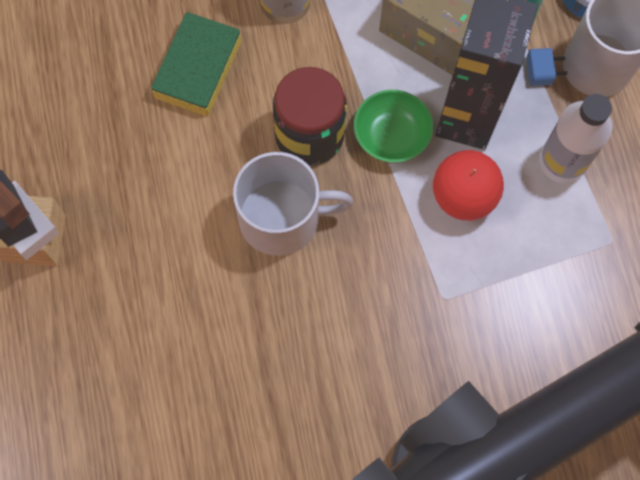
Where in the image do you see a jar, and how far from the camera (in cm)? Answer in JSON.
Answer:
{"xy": [309, 115], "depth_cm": 106.6}

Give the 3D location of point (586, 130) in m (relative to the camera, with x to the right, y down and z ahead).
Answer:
(0.273, -0.112, 1.040)

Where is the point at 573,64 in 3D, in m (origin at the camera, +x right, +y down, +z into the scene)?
(0.291, -0.201, 1.162)

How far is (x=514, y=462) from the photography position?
828 millimetres

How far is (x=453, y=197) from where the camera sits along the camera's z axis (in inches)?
42.61

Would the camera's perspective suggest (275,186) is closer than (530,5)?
No

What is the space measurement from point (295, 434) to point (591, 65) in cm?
52.1

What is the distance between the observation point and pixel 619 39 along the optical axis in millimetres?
1198

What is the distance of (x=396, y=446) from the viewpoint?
3.382ft

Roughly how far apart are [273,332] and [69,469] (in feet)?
0.84

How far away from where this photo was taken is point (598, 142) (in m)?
1.05

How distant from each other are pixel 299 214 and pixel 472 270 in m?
0.20

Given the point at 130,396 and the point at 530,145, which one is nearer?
the point at 130,396

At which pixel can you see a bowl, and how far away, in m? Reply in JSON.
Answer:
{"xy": [393, 125], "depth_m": 1.167}

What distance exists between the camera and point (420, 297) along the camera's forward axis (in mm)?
1111

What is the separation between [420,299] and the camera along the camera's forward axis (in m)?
1.11

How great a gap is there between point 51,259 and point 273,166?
25.9 centimetres

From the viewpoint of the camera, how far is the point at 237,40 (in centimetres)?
118.1

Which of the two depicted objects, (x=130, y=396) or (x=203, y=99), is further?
(x=203, y=99)
